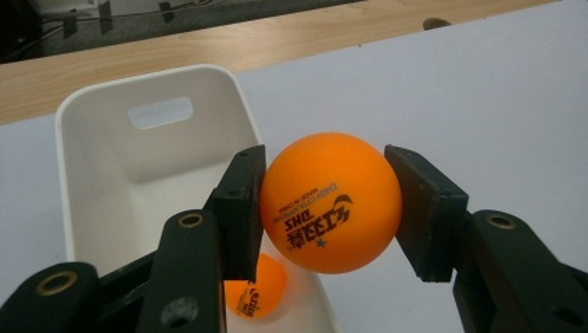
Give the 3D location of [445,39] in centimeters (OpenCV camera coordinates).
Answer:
(19.1, -16.0, 37.6)

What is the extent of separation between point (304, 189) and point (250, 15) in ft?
5.150

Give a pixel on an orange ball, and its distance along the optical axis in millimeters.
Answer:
[330, 203], 79 millimeters

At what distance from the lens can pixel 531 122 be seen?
321mm

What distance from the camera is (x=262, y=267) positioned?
19.2 cm

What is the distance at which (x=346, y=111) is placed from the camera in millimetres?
303

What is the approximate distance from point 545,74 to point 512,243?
0.416 m

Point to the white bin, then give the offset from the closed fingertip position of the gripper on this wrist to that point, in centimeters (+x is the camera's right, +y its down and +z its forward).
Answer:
(82, 110), offset (-13.0, -3.4, 5.8)

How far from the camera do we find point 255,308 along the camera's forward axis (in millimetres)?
180

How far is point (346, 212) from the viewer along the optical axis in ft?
0.259

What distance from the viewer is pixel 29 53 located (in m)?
1.210

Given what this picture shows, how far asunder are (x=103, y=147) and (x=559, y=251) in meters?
0.364

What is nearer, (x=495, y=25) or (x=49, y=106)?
(x=49, y=106)

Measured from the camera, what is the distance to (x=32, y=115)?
0.288 m

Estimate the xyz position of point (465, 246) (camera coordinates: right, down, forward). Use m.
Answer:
(0.042, 0.020, 0.074)

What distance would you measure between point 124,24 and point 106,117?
58.26 inches

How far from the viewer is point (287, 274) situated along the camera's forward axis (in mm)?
199

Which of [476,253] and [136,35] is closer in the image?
[476,253]

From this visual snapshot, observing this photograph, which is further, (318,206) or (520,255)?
(318,206)
